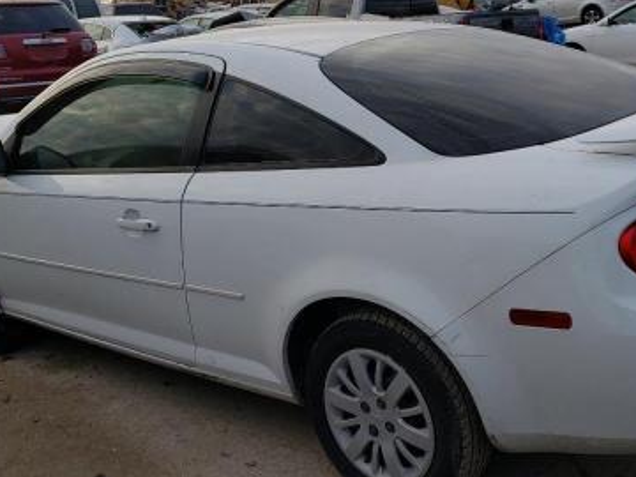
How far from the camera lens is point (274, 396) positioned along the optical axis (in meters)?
3.28

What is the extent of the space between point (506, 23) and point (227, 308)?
11.0 metres

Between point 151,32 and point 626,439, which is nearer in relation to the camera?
point 626,439

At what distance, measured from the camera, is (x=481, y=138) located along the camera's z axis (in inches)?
107

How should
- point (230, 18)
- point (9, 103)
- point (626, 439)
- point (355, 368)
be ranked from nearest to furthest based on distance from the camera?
point (626, 439), point (355, 368), point (9, 103), point (230, 18)

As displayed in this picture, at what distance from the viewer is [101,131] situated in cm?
376

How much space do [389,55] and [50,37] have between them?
8.55 m

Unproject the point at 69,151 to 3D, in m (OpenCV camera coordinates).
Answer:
(-1.05, -0.37, 3.91)

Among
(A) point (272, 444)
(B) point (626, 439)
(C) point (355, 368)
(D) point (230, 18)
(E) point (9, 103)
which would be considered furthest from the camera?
(D) point (230, 18)

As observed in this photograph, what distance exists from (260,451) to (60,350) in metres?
1.62

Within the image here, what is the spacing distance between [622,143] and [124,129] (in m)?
2.03

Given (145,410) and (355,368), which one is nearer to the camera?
(355,368)

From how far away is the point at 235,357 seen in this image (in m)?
3.29

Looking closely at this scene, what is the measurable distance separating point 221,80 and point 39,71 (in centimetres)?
810

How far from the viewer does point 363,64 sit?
314cm

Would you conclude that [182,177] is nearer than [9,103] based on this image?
Yes

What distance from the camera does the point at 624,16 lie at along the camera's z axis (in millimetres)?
14077

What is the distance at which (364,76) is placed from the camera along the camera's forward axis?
3050mm

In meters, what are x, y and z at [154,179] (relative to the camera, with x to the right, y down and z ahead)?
(-0.60, -0.22, 3.40)

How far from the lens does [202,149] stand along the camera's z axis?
3285 mm

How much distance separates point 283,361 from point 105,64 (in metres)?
1.52

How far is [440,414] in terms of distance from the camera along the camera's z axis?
8.77 ft

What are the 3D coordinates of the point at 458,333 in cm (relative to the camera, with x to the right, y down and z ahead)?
(40, 27, 252)
